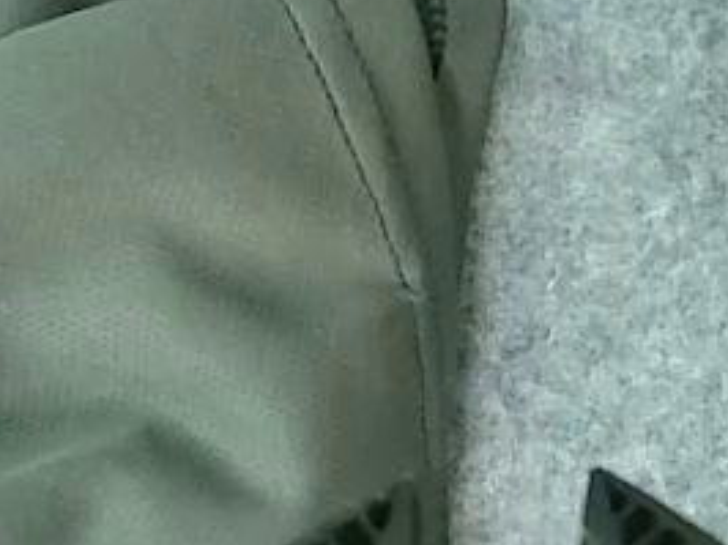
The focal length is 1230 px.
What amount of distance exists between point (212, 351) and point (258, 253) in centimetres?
1.7

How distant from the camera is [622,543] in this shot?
116 millimetres

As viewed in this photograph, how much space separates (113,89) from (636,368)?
10.8 centimetres

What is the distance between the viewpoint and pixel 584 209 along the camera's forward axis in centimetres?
22.7

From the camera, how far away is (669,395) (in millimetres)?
231

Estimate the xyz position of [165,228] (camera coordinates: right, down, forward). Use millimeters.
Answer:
(-30, -7, 192)

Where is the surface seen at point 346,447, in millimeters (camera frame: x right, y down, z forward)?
(-3, 28, 200)

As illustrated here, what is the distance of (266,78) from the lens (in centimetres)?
19.1

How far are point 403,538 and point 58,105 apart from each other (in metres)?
0.097

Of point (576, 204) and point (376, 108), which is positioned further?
point (576, 204)

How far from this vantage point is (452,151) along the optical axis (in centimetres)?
21.0

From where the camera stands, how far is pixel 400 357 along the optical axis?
0.204 m

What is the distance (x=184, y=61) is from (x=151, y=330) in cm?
4.1

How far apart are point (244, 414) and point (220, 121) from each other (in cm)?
4.6

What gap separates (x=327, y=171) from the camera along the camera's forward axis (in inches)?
7.63

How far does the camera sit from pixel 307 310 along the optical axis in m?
0.197

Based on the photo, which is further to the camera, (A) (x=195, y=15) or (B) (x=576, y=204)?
(B) (x=576, y=204)

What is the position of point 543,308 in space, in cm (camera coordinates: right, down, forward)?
(3.4, 0.7, 23.2)

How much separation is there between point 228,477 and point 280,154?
0.169 feet

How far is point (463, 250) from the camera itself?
228 mm

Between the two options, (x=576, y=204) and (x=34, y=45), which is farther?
(x=576, y=204)
